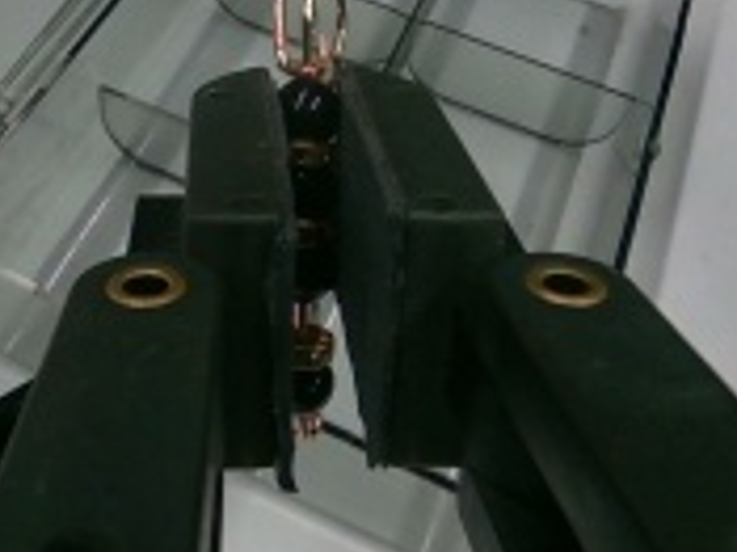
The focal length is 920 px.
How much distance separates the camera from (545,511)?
0.08m

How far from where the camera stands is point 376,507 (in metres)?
0.18

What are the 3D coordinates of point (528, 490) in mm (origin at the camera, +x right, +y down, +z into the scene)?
(13, 18, 83)

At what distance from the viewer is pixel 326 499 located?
18.8cm

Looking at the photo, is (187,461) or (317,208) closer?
(187,461)

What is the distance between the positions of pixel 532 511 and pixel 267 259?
3.2 cm

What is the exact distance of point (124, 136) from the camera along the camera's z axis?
0.22 m

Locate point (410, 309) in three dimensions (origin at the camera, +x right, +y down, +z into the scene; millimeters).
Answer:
(4, 3, 88)

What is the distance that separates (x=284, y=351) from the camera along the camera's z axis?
0.09 m

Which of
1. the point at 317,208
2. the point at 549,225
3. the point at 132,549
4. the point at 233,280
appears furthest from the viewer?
the point at 549,225

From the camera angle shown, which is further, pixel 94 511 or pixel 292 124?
pixel 292 124

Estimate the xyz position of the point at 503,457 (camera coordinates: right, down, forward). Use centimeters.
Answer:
(1.1, 1.6, 8.5)

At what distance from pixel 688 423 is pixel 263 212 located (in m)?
0.04

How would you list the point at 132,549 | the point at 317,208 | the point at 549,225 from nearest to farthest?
1. the point at 132,549
2. the point at 317,208
3. the point at 549,225

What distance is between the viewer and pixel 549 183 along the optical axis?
0.821 ft

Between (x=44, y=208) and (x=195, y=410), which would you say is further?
(x=44, y=208)

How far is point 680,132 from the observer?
0.27m

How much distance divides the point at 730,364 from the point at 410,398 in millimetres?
164

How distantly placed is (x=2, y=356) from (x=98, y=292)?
5.41 inches

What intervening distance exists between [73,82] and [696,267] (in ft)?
0.53

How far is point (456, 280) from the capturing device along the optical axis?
8.8cm

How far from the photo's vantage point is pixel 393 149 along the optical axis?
0.318ft
